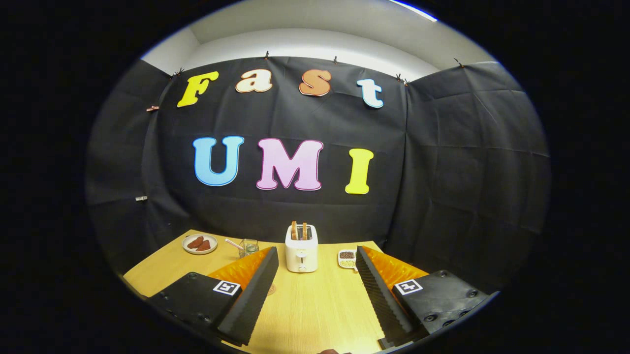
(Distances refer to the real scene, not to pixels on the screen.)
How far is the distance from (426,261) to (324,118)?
1225 millimetres

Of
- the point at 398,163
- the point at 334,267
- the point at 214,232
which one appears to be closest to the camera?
the point at 334,267

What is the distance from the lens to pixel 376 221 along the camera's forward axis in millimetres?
990

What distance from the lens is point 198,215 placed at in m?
0.796

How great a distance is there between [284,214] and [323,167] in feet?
1.202

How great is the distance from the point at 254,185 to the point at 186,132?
0.636 m

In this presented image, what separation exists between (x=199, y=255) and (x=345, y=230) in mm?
850

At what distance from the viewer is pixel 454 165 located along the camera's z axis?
0.684 meters

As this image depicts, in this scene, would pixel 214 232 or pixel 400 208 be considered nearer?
pixel 214 232

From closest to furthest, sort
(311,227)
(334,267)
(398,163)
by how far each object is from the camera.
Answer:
1. (334,267)
2. (311,227)
3. (398,163)

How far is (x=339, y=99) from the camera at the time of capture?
85.1 centimetres

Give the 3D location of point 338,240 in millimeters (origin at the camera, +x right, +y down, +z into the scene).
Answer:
(124, 407, 949)

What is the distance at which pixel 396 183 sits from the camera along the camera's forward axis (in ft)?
3.235

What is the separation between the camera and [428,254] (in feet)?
2.519

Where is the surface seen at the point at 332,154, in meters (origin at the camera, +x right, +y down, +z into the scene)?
(0.078, -0.185, 0.883)

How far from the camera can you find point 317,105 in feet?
2.740

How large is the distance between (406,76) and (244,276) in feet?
5.098

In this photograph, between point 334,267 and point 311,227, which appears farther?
point 311,227

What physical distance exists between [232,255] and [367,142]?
1.026 metres

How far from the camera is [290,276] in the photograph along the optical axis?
0.519 meters

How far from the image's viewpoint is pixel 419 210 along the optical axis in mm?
913

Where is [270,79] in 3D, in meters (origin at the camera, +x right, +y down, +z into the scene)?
(-0.296, -0.733, 0.764)

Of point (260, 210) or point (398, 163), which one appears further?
point (398, 163)
